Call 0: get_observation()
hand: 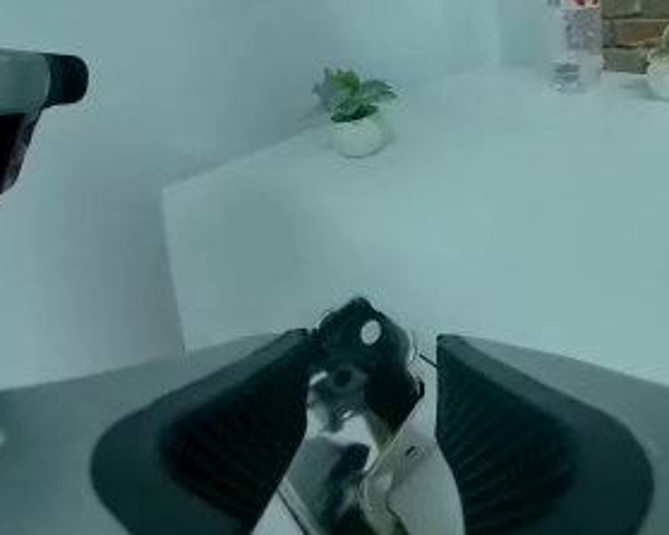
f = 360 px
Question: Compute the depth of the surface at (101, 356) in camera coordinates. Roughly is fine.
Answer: approximately 60 centimeters

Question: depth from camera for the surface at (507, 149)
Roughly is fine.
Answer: approximately 30 centimeters

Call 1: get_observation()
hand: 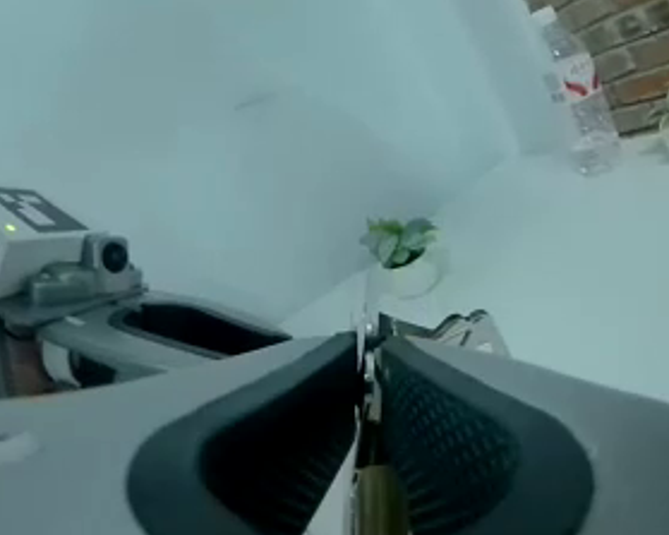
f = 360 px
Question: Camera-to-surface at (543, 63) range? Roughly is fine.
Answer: approximately 36 centimeters

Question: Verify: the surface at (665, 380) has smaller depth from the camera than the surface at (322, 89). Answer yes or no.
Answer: yes

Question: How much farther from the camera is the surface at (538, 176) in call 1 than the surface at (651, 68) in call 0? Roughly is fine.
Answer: 23 centimeters

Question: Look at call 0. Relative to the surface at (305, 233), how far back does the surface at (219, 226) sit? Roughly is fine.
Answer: approximately 5 centimeters

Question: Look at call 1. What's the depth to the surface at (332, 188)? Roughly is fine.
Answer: approximately 61 centimeters

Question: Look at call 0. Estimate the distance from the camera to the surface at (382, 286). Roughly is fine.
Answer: approximately 21 centimeters

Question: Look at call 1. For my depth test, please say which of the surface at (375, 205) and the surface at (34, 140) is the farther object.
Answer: the surface at (375, 205)

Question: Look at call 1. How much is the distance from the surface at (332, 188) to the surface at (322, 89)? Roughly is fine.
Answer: approximately 18 centimeters

